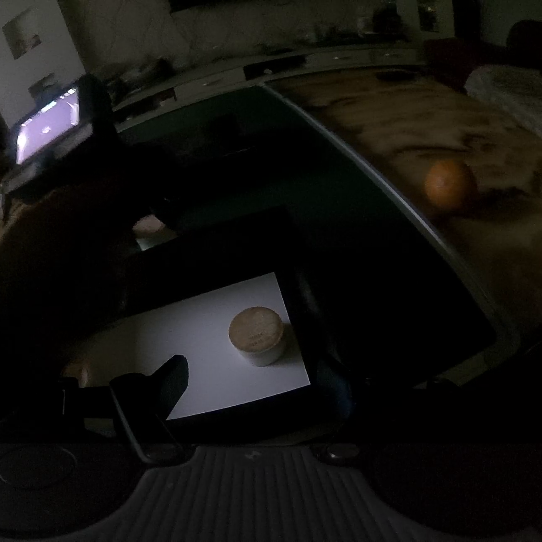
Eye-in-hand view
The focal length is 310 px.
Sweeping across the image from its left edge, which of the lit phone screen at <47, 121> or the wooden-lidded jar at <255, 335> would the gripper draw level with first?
the lit phone screen
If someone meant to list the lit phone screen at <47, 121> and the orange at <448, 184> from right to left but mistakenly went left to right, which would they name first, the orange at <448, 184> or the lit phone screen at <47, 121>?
the lit phone screen
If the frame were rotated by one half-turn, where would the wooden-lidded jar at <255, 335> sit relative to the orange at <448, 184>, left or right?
right
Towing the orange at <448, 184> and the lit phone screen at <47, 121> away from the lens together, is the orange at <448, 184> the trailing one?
no
